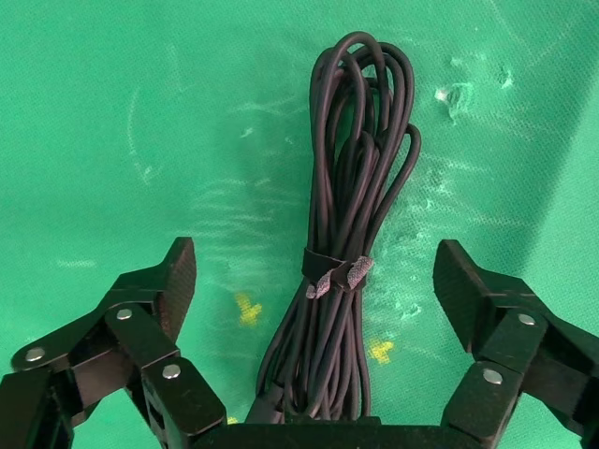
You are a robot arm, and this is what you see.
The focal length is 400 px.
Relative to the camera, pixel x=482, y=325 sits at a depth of 4.8 in.
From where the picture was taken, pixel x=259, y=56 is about 5.7 in away.
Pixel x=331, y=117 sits 5.5 in from the camera.
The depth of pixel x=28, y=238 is 6.2 in.
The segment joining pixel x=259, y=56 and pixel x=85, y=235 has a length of 3.8 in.
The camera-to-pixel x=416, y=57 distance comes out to 5.7 in.
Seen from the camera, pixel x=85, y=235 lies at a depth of 6.2 in.
